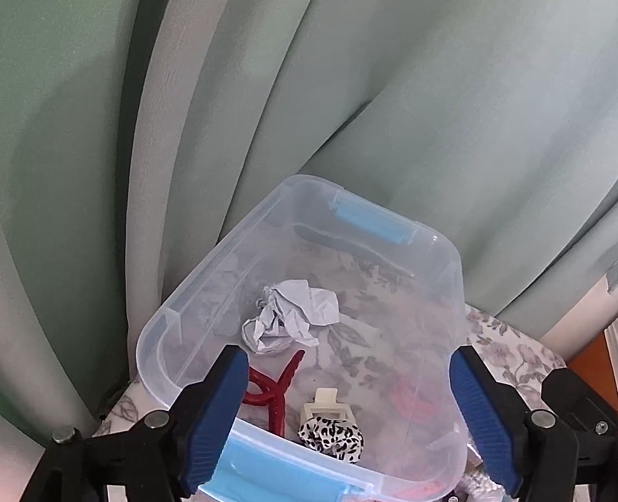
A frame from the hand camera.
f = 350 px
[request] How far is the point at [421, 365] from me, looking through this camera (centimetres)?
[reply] 42.8 centimeters
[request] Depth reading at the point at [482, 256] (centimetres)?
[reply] 47.0 centimeters
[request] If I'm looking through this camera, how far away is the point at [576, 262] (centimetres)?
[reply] 40.8 centimeters
